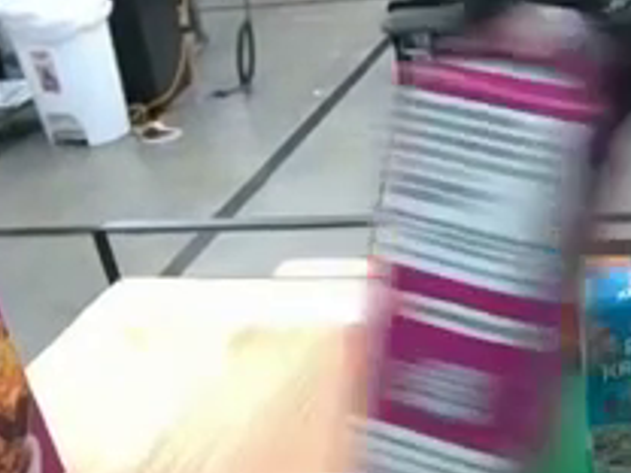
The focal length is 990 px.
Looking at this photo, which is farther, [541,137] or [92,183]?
[92,183]

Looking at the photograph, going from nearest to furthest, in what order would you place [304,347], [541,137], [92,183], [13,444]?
[541,137] → [13,444] → [304,347] → [92,183]

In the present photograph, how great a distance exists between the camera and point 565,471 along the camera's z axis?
1.831 feet

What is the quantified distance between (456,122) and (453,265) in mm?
30

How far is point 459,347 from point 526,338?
15 millimetres

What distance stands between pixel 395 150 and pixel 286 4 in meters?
5.36

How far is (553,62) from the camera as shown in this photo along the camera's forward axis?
204 mm

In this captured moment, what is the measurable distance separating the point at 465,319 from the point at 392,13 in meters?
0.96

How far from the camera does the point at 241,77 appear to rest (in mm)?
4535

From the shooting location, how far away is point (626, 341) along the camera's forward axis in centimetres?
50.0

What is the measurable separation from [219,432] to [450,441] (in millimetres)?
199

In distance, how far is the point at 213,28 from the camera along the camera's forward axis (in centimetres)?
526.8

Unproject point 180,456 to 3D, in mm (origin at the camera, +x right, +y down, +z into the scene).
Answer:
(-52, 87, 394)

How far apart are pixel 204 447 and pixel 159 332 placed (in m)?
0.11

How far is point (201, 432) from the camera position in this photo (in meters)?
0.41

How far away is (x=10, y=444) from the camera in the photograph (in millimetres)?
374

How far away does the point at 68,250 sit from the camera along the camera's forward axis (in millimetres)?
3185

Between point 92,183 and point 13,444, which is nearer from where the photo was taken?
point 13,444

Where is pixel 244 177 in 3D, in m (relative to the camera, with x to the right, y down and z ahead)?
(-0.230, -0.195, 3.504)

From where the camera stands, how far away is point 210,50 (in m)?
5.14

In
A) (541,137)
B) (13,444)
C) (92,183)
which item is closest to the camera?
(541,137)

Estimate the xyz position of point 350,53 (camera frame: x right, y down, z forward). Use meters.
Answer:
(0.182, -0.850, 4.759)
